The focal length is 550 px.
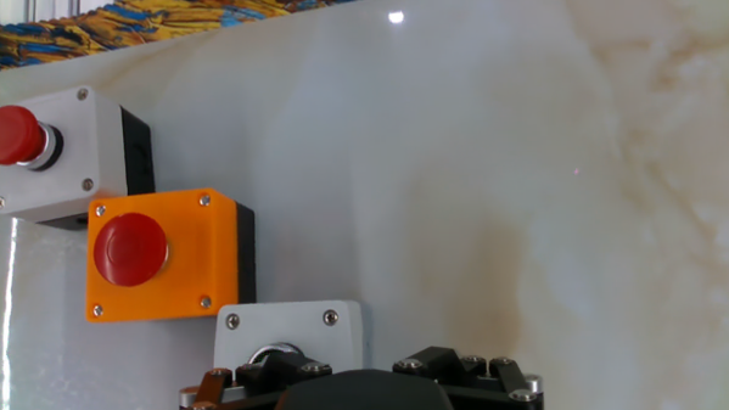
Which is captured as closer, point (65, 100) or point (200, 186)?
point (65, 100)

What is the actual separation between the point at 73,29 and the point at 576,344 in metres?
0.432

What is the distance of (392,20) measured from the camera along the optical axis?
0.390 metres

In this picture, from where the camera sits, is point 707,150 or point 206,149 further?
point 206,149

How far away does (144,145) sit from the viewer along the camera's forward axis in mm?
390

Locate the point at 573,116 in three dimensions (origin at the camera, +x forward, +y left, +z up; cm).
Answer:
(35.4, -13.4, 5.7)

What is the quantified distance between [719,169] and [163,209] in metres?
0.331

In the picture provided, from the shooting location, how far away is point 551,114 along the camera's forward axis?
14.04 inches

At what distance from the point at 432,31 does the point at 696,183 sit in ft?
0.635

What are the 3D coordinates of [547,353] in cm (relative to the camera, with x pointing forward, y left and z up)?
(32.8, -10.9, -8.9)

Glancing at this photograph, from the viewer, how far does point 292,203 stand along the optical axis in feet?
1.233

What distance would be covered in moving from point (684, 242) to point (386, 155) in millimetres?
189

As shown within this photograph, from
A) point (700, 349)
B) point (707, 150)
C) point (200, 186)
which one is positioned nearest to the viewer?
point (700, 349)

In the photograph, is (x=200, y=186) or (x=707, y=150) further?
(x=200, y=186)

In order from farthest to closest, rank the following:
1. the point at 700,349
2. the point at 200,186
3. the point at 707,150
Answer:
the point at 200,186 → the point at 707,150 → the point at 700,349

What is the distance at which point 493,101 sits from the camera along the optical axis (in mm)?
365

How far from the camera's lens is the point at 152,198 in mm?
321

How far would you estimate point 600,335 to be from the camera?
12.80 inches

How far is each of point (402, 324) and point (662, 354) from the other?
0.152 meters

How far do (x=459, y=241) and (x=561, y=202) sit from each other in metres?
0.068

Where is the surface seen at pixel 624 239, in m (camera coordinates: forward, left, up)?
(0.333, -0.158, -0.021)

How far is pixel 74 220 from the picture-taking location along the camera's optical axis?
1.221 ft

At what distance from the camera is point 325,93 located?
0.388m
